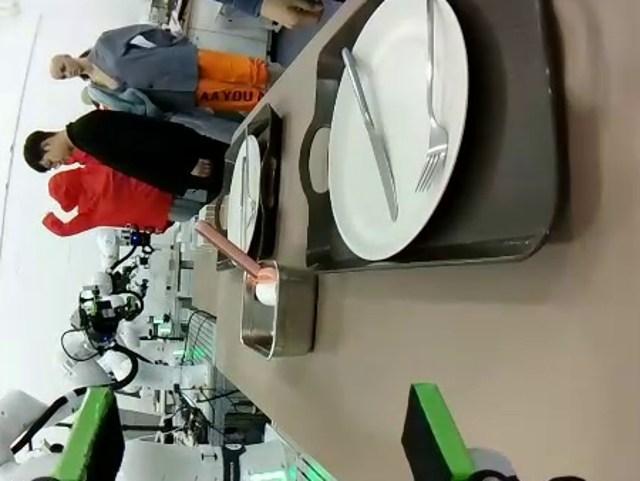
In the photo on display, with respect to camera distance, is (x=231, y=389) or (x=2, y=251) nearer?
(x=231, y=389)

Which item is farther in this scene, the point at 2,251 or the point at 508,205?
the point at 2,251

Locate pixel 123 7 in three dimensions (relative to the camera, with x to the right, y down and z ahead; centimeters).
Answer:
(-180.5, -221.1, 428.2)

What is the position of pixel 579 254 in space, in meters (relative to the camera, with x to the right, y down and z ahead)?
(0.154, 0.007, 0.280)

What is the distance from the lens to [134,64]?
6.435 feet

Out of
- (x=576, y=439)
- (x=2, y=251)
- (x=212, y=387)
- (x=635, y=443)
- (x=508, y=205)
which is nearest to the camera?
(x=635, y=443)

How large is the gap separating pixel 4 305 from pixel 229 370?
3.750 meters

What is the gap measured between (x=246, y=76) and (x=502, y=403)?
6.595ft

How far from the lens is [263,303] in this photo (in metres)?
0.783

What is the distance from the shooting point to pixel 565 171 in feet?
0.972

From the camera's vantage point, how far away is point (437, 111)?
40.1 cm

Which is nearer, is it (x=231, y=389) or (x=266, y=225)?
(x=266, y=225)

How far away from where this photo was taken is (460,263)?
36.7 centimetres

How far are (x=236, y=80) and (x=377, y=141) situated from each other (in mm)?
1754

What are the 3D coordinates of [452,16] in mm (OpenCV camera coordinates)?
(108, -177, 376)

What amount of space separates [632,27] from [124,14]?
493.8 centimetres

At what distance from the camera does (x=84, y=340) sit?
1.235 metres

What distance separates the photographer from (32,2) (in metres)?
3.869

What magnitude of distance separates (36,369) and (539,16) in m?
4.655

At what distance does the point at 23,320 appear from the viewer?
12.831 ft

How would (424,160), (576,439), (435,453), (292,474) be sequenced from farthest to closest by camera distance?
(292,474)
(424,160)
(576,439)
(435,453)

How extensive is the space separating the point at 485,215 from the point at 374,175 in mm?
165

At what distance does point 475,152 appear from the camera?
376 millimetres
